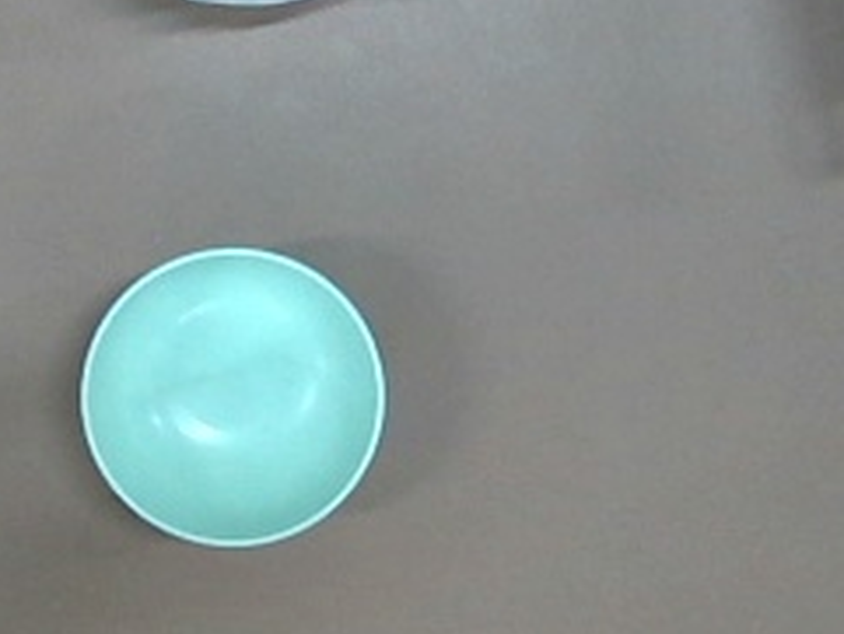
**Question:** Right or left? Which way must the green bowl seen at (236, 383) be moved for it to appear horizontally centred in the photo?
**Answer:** right

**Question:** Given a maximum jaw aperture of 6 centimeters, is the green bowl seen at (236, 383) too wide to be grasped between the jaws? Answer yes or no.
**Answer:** yes

